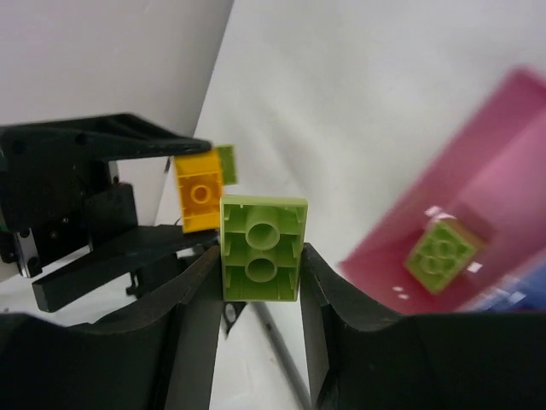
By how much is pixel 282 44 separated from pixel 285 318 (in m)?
0.348

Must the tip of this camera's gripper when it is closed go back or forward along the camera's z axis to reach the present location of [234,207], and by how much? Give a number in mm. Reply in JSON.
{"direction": "back", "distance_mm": 21}

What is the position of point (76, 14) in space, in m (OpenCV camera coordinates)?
(-0.300, -0.291, 0.504)

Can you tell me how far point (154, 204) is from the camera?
2.841ft

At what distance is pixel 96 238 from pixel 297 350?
0.942ft

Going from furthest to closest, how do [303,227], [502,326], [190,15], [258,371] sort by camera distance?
[190,15]
[258,371]
[303,227]
[502,326]

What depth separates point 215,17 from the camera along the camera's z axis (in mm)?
602

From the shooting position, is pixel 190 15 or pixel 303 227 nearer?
pixel 303 227

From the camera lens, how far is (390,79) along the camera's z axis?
0.961ft

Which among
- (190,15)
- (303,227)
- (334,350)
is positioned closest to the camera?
(334,350)

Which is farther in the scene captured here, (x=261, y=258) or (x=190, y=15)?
(x=190, y=15)

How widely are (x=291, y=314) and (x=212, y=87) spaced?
1.305ft

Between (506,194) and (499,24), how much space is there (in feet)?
0.371

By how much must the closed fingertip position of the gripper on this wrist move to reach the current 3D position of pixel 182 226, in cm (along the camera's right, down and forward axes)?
(-6.2, -0.5, 9.8)

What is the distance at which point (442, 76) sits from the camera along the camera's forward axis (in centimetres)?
25.5

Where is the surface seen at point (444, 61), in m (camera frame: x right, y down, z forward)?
(0.129, -0.111, 0.253)

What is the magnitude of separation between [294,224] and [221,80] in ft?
1.592

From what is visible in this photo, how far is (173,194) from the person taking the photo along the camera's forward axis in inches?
30.35

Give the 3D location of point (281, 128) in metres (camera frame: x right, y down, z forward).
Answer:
(0.009, -0.099, 0.426)

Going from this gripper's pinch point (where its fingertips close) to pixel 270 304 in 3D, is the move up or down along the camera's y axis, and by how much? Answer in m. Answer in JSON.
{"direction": "down", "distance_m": 0.117}

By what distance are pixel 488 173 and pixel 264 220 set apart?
0.610ft

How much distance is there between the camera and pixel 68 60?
54.3cm

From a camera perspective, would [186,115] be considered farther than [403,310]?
Yes

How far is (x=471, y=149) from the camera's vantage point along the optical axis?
0.198 metres

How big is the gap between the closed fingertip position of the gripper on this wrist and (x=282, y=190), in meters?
0.286

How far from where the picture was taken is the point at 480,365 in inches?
1.21

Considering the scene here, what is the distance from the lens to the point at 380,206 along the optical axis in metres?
0.308
